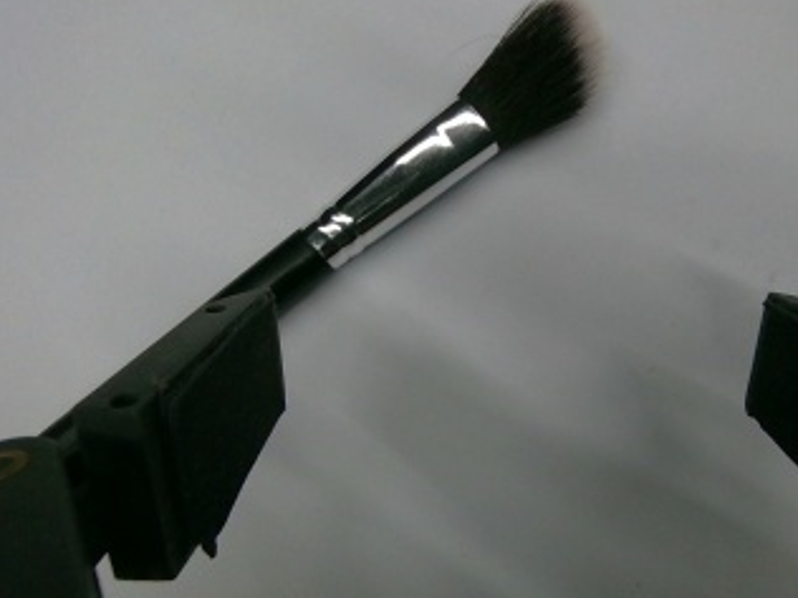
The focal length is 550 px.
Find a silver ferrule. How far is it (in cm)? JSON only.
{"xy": [450, 150], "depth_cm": 11.9}
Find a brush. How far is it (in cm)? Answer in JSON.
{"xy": [529, 89], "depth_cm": 11.8}
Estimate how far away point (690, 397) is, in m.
0.115
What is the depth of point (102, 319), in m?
0.127
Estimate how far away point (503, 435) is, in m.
0.115
